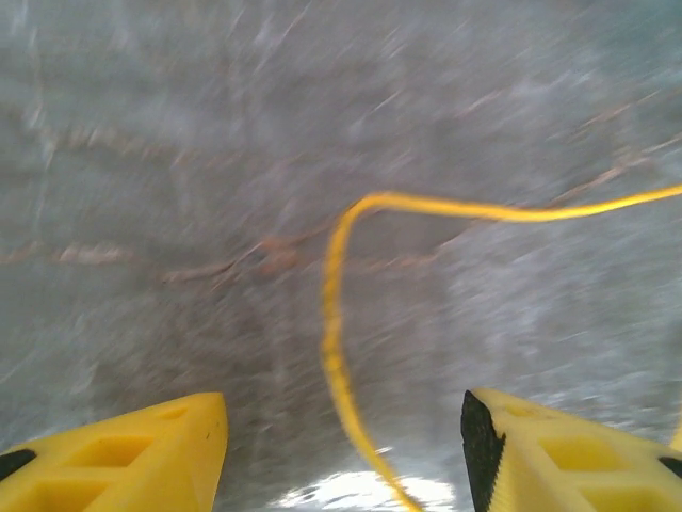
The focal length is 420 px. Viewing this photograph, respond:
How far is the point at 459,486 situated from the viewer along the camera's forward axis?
120 millimetres

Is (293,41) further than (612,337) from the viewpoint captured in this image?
No

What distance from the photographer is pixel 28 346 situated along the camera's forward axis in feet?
0.301

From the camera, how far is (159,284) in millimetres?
100

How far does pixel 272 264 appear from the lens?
10.8cm

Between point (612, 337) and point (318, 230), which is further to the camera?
point (612, 337)

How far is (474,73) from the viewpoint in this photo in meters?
0.127

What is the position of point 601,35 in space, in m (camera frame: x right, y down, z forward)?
(0.091, -0.076, 0.142)

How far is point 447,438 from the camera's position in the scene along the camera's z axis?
0.393ft

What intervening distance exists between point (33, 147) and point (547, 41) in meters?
0.151

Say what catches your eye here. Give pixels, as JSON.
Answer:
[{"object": "yellow cables", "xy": [329, 320]}]

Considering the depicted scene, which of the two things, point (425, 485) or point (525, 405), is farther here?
point (425, 485)

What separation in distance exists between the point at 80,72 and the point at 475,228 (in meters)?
0.111

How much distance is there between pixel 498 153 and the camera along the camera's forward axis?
5.05 inches

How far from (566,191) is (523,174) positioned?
0.057 ft

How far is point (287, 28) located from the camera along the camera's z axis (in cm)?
11.1

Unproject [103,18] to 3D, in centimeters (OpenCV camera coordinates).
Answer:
(-5.5, -5.7, 9.9)

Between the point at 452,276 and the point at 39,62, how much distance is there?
0.116 meters
